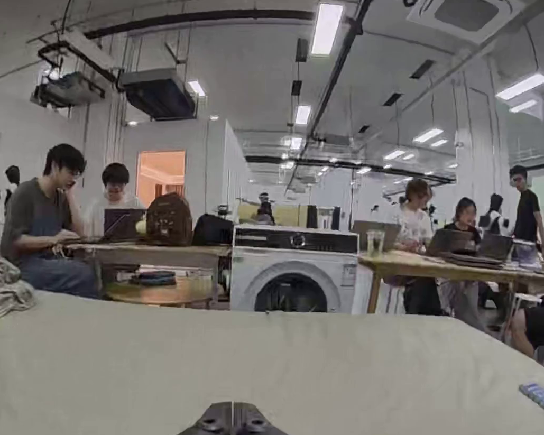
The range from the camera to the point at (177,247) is 5 feet.
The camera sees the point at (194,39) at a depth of 19 feet.
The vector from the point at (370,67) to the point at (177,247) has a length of 24 feet.
